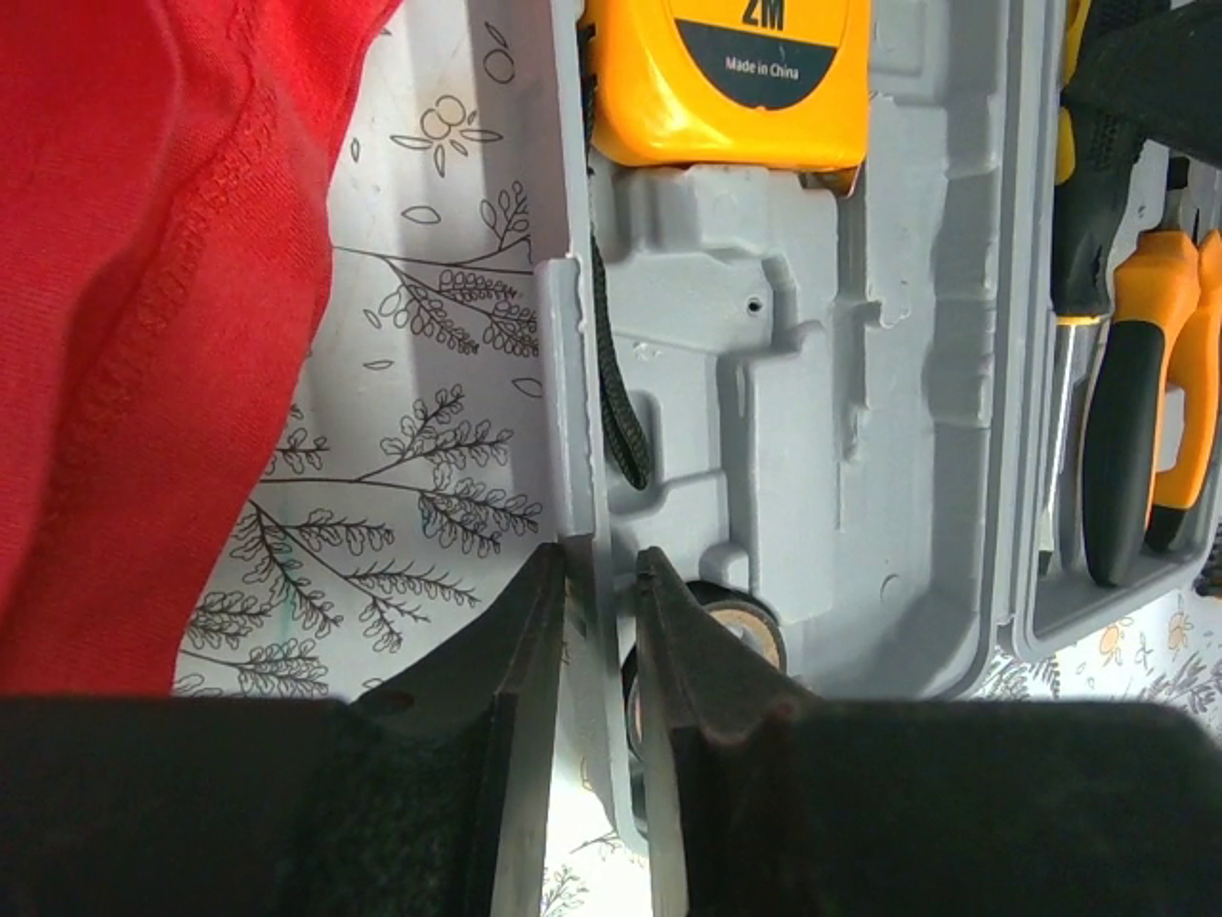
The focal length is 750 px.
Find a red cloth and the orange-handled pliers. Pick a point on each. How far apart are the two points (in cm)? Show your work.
Red cloth: at (134, 514), depth ≈ 8.3 cm
Orange-handled pliers: at (1165, 335), depth ≈ 20.5 cm
Difference across the image ≈ 21.3 cm
Depth difference = 20.5 − 8.3 = 12.2 cm
Total distance = √(difference across the image² + depth difference²) = √(21.3² + 12.2²) = 24.5 cm
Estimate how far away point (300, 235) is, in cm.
10.4
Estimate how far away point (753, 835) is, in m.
0.042
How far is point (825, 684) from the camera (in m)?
0.196
